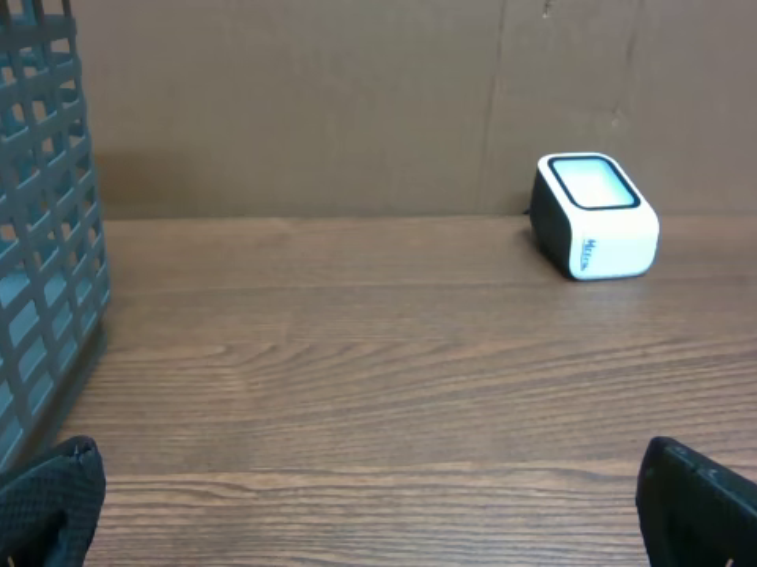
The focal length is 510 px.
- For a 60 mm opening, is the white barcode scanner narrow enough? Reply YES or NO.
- NO.
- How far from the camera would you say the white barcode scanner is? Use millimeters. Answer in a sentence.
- Looking through the camera, the white barcode scanner is about 460 mm away.
